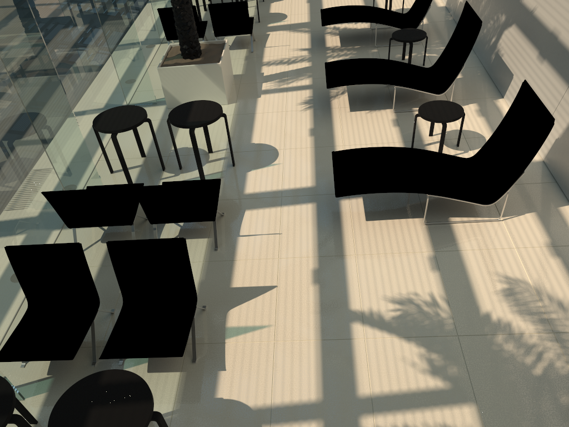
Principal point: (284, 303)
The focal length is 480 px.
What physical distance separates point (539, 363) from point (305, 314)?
6.74 ft

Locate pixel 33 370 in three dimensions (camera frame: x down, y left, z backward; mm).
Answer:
(612, 2298, -4438)

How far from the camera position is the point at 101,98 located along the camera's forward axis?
713 cm

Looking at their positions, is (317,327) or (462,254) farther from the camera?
(462,254)

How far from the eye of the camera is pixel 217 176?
21.0 feet

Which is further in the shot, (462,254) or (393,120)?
(393,120)

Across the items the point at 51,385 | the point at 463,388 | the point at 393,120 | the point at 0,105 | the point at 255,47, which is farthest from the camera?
the point at 255,47

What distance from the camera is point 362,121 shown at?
7.11 metres

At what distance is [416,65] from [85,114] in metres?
5.46

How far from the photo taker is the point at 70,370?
4406 mm

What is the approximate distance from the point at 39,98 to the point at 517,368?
5416 millimetres

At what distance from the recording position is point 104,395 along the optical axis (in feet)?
10.7

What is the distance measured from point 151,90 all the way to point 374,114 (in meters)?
3.64

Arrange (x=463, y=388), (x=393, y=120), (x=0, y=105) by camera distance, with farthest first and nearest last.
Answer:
1. (x=393, y=120)
2. (x=0, y=105)
3. (x=463, y=388)

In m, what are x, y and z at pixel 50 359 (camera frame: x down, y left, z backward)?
(0.47, 1.96, -4.05)

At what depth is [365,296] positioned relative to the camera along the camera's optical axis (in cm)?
473

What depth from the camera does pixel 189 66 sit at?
24.3ft

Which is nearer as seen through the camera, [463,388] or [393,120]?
[463,388]

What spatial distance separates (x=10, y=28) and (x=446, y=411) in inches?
209

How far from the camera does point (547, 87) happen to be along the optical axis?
6.13 meters

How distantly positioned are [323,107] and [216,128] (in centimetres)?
167

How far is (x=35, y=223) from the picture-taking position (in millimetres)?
5353

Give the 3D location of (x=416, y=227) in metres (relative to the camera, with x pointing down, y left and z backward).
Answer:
(-0.85, -1.47, -5.38)
